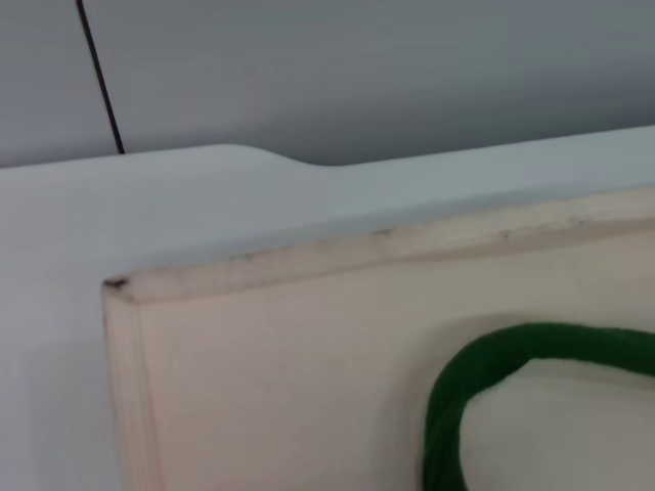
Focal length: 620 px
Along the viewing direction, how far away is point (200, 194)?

31.1 cm

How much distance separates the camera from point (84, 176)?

31.0 cm

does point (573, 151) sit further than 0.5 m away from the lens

No

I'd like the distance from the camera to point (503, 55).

31.8 cm

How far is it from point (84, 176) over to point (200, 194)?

5.7 cm

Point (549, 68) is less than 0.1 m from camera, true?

No

